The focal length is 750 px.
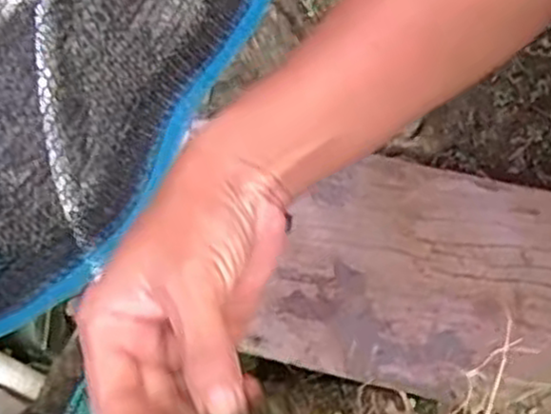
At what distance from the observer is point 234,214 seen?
0.31 metres

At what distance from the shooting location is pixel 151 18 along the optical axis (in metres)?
0.53

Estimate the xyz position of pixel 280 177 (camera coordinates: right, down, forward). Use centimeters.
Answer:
(0.3, -1.3, 33.1)

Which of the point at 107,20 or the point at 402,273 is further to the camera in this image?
the point at 402,273

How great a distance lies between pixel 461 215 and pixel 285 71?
28.3cm

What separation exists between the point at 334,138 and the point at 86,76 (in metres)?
0.24

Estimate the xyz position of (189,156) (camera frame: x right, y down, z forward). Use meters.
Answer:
(-0.035, -0.022, 0.321)

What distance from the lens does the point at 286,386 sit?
0.61 m

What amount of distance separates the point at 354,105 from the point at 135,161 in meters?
0.26

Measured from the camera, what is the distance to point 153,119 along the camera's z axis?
22.35 inches

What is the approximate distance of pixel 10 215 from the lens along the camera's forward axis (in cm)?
51.0

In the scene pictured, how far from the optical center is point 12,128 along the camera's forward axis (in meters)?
0.48

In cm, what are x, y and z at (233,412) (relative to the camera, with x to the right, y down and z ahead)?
(-1.4, 7.5, 29.0)

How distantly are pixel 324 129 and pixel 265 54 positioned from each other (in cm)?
38.5

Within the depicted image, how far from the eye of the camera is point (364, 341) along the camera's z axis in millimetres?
565

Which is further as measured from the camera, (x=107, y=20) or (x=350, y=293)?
(x=350, y=293)

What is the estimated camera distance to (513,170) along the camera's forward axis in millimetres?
642

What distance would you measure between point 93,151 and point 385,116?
25.7cm

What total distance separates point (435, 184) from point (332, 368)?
159 millimetres

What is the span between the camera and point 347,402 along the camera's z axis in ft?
1.86
